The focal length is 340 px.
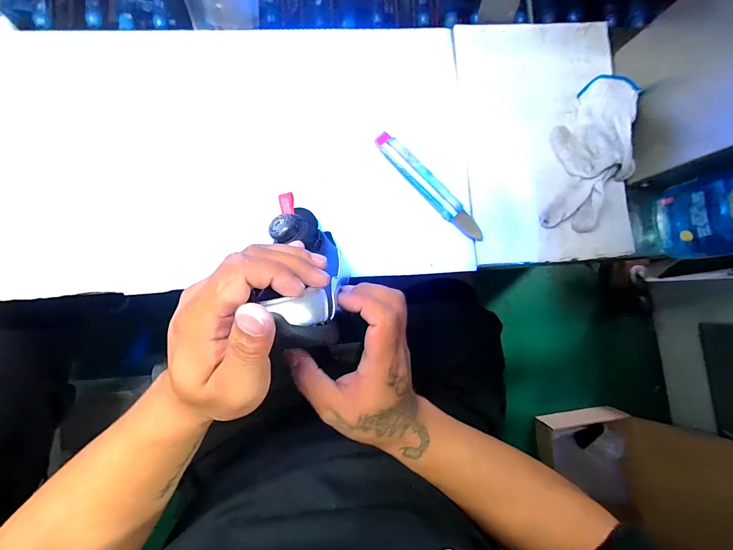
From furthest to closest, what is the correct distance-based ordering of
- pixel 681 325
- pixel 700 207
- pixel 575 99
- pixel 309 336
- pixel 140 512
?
1. pixel 681 325
2. pixel 575 99
3. pixel 700 207
4. pixel 140 512
5. pixel 309 336

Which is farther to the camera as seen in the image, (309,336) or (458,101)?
(458,101)

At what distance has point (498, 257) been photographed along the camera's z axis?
409 mm

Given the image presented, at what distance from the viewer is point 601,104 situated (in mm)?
394

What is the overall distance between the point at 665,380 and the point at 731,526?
0.395m

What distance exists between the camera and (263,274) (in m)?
0.210

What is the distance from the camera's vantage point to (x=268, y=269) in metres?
0.212

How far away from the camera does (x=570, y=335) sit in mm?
1111

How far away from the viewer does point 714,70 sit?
0.347 metres

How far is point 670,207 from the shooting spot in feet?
1.370

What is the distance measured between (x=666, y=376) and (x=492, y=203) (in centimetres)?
111.4

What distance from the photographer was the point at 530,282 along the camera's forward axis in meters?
1.123

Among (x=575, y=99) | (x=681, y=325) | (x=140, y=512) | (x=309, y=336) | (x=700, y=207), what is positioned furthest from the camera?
(x=681, y=325)

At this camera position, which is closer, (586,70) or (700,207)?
(700,207)

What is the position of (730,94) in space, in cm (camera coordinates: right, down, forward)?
(34.6, -17.2, 32.8)

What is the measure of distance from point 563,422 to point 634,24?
1.244 meters

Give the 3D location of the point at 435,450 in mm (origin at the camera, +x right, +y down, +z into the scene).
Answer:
(64, 162, 317)

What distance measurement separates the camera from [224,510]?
0.302 meters

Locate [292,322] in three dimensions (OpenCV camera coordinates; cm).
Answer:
(-4.8, 3.1, 22.3)

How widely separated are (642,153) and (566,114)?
98 millimetres

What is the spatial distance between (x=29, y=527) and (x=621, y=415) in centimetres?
140.1

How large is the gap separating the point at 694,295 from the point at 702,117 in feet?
2.895

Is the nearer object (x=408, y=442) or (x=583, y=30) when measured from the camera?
(x=408, y=442)
